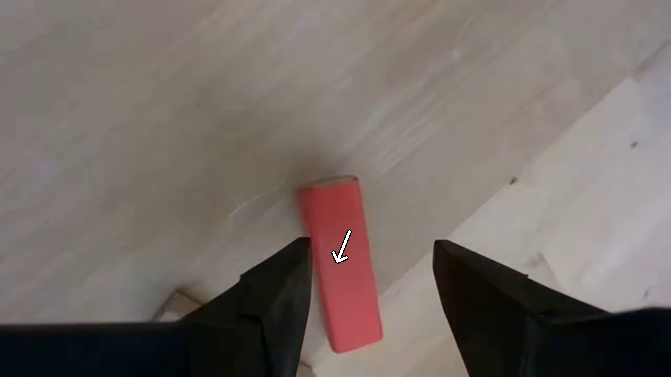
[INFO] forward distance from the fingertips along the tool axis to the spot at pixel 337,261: 24 mm
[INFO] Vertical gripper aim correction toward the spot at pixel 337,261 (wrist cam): down
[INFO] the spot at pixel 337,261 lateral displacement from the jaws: left by 10 mm
